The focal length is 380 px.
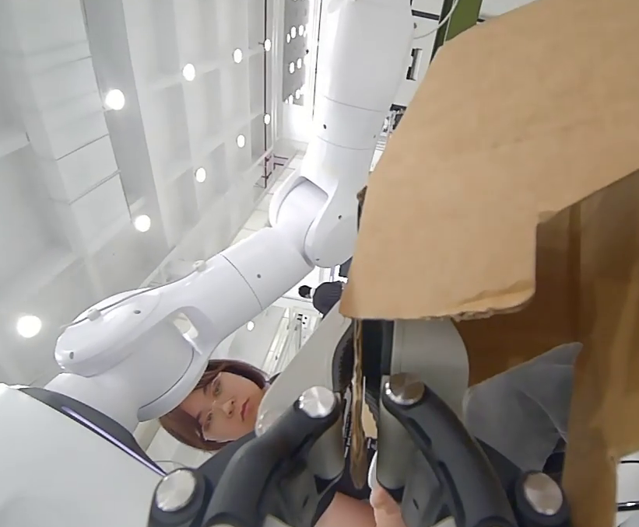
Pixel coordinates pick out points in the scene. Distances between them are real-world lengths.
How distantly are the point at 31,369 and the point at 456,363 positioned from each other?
5079 millimetres

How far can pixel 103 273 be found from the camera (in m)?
4.492

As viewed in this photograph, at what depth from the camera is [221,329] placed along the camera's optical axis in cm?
45.2

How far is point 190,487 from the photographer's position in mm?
69

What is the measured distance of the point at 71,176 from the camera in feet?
12.953

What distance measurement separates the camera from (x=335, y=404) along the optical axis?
0.081 meters

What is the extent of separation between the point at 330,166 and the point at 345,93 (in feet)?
0.271

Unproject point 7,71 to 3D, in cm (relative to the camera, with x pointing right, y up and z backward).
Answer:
(-266.3, 163.6, -345.2)

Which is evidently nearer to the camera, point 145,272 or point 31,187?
point 31,187

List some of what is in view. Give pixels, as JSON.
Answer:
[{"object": "carton", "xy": [631, 174]}]

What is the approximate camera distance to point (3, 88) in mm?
3487

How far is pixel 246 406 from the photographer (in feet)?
2.472

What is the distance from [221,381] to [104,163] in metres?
4.224

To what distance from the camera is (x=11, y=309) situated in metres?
3.770

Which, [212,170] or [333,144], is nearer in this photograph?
[333,144]

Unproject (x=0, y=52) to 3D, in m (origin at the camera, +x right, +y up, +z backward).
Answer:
(-2.685, 1.776, -3.389)

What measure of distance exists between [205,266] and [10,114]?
4.238 metres

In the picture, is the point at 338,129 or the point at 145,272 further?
the point at 145,272
